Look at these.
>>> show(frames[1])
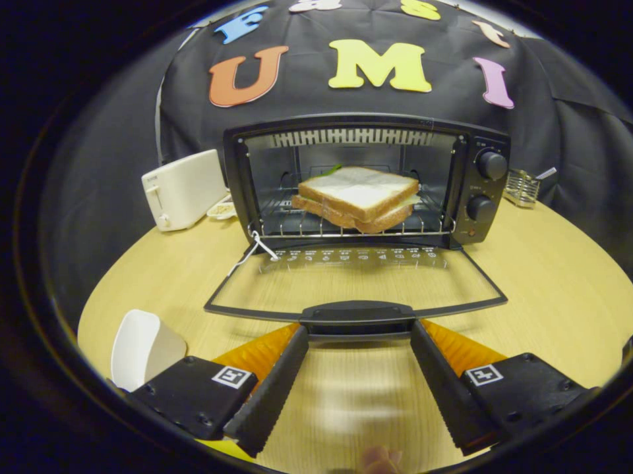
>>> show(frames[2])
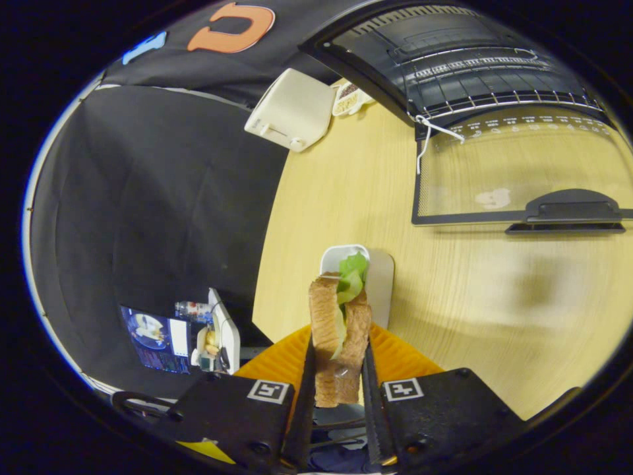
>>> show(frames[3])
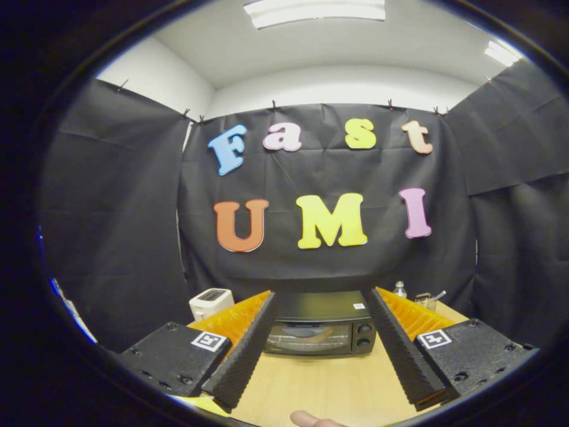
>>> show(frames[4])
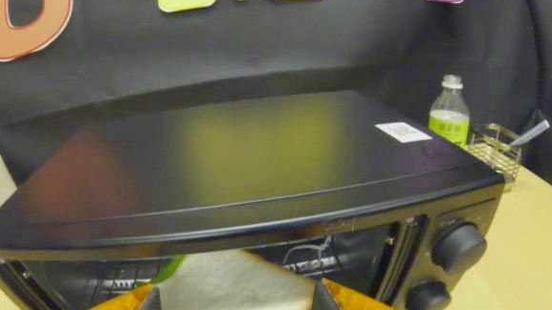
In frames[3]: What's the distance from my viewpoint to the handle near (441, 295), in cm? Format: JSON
{"value_cm": 47.6}
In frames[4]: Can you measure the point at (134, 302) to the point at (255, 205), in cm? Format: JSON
{"value_cm": 7.8}
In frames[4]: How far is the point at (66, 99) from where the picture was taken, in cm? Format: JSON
{"value_cm": 51.0}
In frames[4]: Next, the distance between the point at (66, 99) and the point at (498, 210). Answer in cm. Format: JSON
{"value_cm": 79.5}
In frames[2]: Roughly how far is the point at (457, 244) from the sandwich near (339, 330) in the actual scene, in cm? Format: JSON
{"value_cm": 14.2}
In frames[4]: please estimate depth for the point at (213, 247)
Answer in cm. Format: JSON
{"value_cm": 12.8}
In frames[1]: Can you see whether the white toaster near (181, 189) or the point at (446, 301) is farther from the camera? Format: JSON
{"value": "white toaster near (181, 189)"}
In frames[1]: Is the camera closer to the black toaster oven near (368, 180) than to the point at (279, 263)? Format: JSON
{"value": true}
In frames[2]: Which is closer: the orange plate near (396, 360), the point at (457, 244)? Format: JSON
{"value": "orange plate near (396, 360)"}
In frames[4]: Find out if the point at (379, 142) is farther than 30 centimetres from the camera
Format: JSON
{"value": false}
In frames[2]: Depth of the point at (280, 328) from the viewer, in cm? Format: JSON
{"value_cm": 40.2}
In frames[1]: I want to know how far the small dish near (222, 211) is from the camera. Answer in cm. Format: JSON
{"value_cm": 44.4}
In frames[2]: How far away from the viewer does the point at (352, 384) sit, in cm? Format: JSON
{"value_cm": 9.2}
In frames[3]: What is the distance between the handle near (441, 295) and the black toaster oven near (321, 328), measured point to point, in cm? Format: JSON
{"value_cm": 48.5}
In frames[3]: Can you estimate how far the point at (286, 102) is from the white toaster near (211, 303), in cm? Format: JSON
{"value_cm": 155.4}
